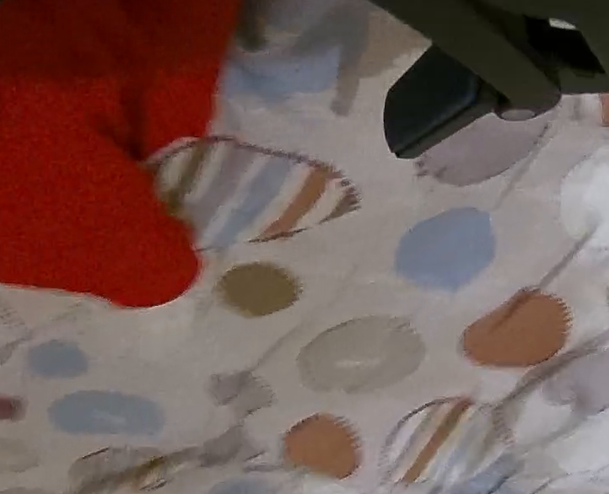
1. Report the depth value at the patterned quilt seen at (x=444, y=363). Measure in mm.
355
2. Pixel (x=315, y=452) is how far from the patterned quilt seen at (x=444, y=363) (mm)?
110
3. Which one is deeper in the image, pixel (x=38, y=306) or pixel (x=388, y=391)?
pixel (x=388, y=391)
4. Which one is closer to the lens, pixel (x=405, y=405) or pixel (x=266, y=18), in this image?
pixel (x=266, y=18)
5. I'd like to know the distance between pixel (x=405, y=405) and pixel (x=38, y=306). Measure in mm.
223
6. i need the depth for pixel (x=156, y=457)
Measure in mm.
417
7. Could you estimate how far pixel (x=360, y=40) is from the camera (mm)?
195
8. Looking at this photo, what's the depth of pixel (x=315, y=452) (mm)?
400
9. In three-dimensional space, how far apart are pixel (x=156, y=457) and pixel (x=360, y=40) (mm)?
332
